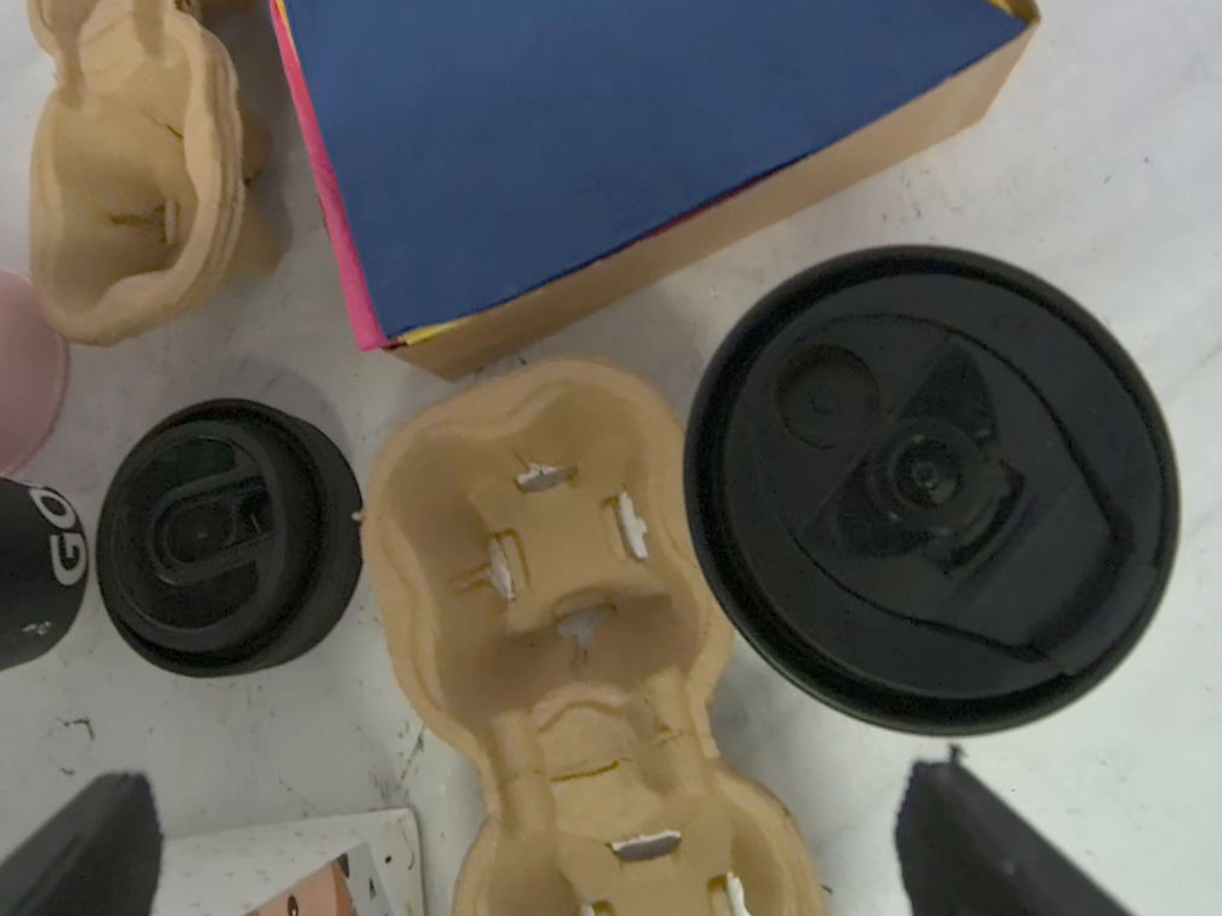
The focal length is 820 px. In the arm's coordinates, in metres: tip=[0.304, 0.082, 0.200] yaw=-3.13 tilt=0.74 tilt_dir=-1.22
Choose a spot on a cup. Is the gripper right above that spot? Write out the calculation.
Cup: pixel (931, 487)
Going straight down, the gripper lands at: (677, 656)
Gap right in the image ≈ 0.057 m
Gap up in the image ≈ 0.039 m
Image right, in the arm's axes = (cos(yaw), sin(yaw)) = (cos(-3.13), sin(-3.13)) = (-1.000, -0.012)
Image up, in the arm's axes = (-sin(yaw), cos(yaw)) = (0.012, -1.000)
Move = gap right · image right + gap up · image up = 0.057 · (-1.000, -0.012) + 0.039 · (0.012, -1.000) = (-0.057, -0.040) m
New position = tip + move = (0.304, 0.082) + (-0.057, -0.040) = (0.247, 0.042) m
Distance to move = √((-0.057)² + (-0.040)²) = 0.070 m
Lined up (within 0.02 m)? 0.070 ≥ 0.02, so no
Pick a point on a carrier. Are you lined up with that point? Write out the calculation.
Carrier: pixel (576, 644)
Going straight down, the gripper lands at: (677, 656)
Gap right in the image ≈ -0.035 m
Gap up in the image ≈ -0.001 m
Image right, in the arm's axes = (cos(yaw), sin(yaw)) = (cos(-3.13), sin(-3.13)) = (-1.000, -0.012)
Image up, in the arm's axes = (-sin(yaw), cos(yaw)) = (0.012, -1.000)
Move = gap right · image right + gap up · image up = -0.035 · (-1.000, -0.012) + (-0.001) · (0.012, -1.000) = (0.035, 0.001) m
New position = tip + move = (0.304, 0.082) + (0.035, 0.001) = (0.339, 0.083) m
Distance to move = √(0.035² + 0.001²) = 0.035 m
Lined up (within 0.02 m)? 0.035 ≥ 0.02, so no
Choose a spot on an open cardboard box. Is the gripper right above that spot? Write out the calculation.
Open cardboard box: pixel (971, 103)
Going straight down, the gripper lands at: (677, 656)
Gap right in the image ≈ 0.097 m
Gap up in the image ≈ 0.157 m
Image right, in the arm's axes = (cos(yaw), sin(yaw)) = (cos(-3.13), sin(-3.13)) = (-1.000, -0.012)
Image up, in the arm's axes = (-sin(yaw), cos(yaw)) = (0.012, -1.000)
Move = gap right · image right + gap up · image up = 0.097 · (-1.000, -0.012) + 0.157 · (0.012, -1.000) = (-0.095, -0.158) m
New position = tip + move = (0.304, 0.082) + (-0.095, -0.158) = (0.209, -0.076) m
Distance to move = √((-0.095)² + (-0.158)²) = 0.184 m
Lined up (within 0.02 m)? 0.184 ≥ 0.02, so no
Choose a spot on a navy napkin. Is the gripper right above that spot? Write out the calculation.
Navy napkin: pixel (605, 5)
Going straight down, the gripper lands at: (677, 656)
Gap right in the image ≈ -0.013 m
Gap up in the image ≈ 0.186 m
Image right, in the arm's axes = (cos(yaw), sin(yaw)) = (cos(-3.13), sin(-3.13)) = (-1.000, -0.012)
Image up, in the arm's axes = (-sin(yaw), cos(yaw)) = (0.012, -1.000)
Move = gap right · image right + gap up · image up = -0.013 · (-1.000, -0.012) + 0.186 · (0.012, -1.000) = (0.015, -0.186) m
New position = tip + move = (0.304, 0.082) + (0.015, -0.186) = (0.319, -0.104) m
Distance to move = √(0.015² + (-0.186)²) = 0.187 m
Lined up (within 0.02 m)? 0.187 ≥ 0.02, so no
